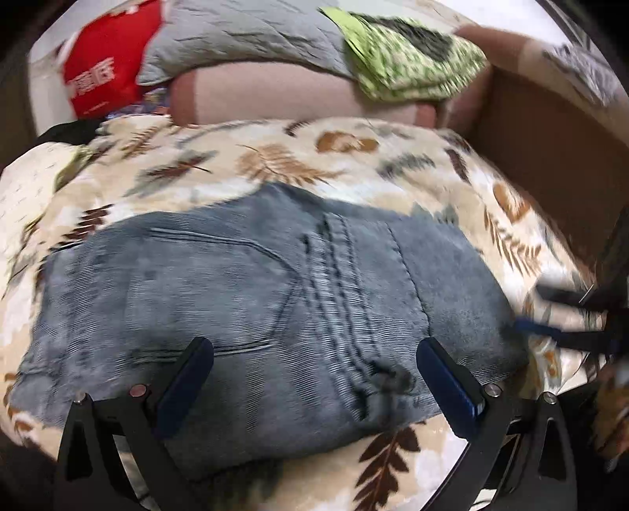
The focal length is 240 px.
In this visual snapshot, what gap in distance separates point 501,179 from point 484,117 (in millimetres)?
327

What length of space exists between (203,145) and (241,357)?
396mm

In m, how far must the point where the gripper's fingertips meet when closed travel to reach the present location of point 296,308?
0.037

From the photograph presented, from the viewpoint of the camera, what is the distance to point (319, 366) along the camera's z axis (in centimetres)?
13.7

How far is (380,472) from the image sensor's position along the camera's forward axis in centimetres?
11.3

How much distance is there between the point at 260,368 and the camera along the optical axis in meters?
0.133

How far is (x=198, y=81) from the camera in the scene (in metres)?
0.429

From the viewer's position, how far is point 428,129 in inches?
22.74

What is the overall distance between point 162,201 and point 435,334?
1.050ft

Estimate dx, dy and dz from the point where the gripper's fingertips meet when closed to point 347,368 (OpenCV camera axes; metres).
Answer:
(0.021, 0.024, 0.005)

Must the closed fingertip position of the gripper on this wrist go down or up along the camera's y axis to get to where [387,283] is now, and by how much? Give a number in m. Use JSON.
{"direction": "up", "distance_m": 0.024}

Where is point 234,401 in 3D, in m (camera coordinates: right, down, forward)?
(-0.043, 0.072, 0.113)

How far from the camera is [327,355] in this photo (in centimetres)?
14.3

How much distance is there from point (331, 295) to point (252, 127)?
1.444 feet

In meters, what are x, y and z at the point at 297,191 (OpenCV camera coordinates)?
(-0.016, -0.081, 0.241)

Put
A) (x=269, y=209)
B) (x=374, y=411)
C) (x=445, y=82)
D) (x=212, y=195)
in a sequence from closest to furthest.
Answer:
(x=374, y=411)
(x=269, y=209)
(x=212, y=195)
(x=445, y=82)

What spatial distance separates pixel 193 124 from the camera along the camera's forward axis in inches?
19.43

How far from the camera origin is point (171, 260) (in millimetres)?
160

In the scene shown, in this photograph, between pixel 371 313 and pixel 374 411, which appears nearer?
pixel 374 411

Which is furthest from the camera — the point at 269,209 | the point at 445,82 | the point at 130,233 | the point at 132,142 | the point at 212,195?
the point at 445,82

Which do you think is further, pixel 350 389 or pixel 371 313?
pixel 371 313

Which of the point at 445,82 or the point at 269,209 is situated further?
the point at 445,82

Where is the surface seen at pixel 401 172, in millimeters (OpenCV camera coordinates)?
(144, -159, 350)

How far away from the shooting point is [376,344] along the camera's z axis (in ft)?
0.485

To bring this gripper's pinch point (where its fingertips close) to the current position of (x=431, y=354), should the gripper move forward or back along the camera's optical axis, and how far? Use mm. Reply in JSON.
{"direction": "back", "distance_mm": 40}

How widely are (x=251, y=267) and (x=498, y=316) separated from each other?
225mm

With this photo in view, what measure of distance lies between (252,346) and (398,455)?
126 mm
